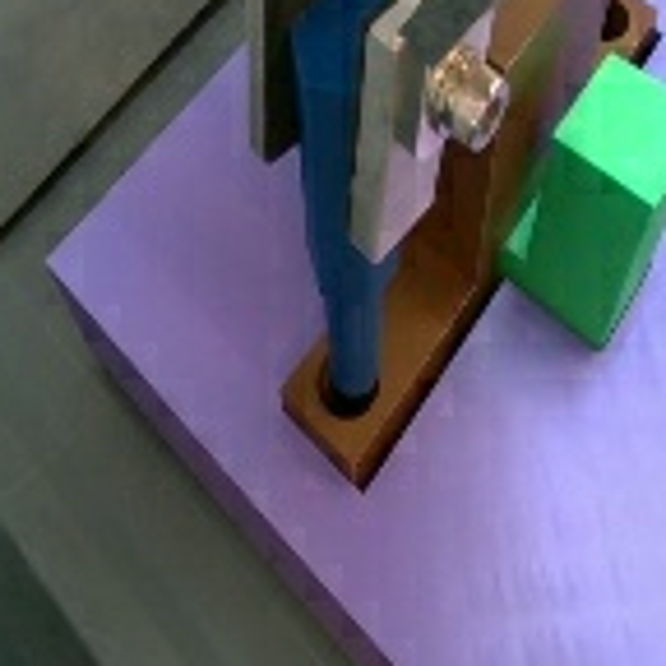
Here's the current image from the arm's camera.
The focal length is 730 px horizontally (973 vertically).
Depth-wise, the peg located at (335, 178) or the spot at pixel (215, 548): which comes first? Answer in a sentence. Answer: Of the peg located at (335, 178) and the spot at pixel (215, 548), the lower depth value goes to the peg located at (335, 178).
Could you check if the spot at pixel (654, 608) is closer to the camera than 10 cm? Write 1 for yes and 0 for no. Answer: 0
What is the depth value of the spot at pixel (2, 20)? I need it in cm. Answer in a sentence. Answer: The camera sees the spot at pixel (2, 20) at a depth of 32.4 cm.
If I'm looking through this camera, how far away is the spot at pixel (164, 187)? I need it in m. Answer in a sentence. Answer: Measured from the camera, the spot at pixel (164, 187) is 0.269 m away.
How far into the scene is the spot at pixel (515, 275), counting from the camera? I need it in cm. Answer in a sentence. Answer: Relative to the camera, the spot at pixel (515, 275) sits at a depth of 24.0 cm.
